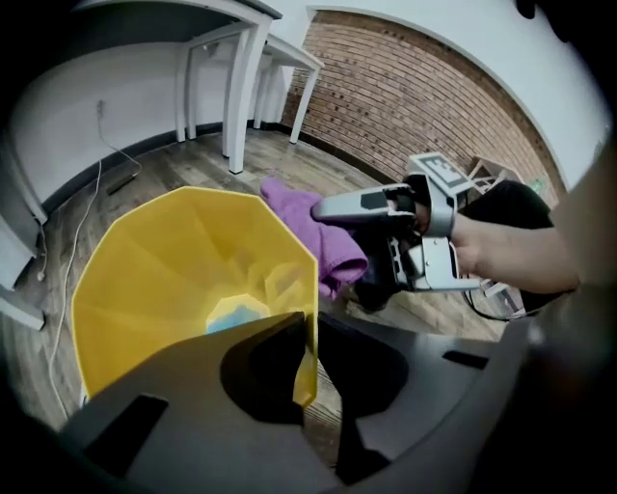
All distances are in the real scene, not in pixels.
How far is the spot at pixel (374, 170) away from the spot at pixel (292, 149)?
780 mm.
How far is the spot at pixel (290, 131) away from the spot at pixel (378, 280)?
1750 mm.
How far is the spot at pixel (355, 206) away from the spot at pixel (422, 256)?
79 mm.
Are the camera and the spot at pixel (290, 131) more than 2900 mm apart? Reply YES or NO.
NO.
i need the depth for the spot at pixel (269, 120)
1233 mm.
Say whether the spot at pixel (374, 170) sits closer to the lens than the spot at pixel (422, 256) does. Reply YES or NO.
NO.
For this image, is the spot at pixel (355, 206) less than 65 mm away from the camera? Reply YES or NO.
NO.
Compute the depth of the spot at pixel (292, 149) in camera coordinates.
1120 mm.
